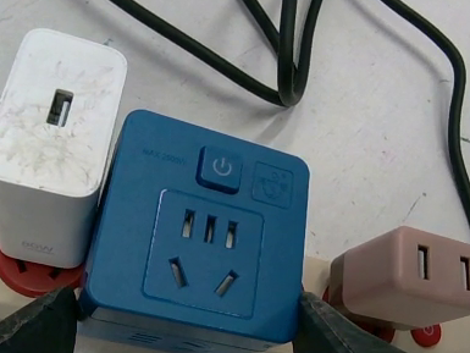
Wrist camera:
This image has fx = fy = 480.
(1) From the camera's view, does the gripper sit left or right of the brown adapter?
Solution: left
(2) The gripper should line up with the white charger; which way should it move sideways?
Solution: left
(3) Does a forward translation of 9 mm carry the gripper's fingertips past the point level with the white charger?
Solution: No.
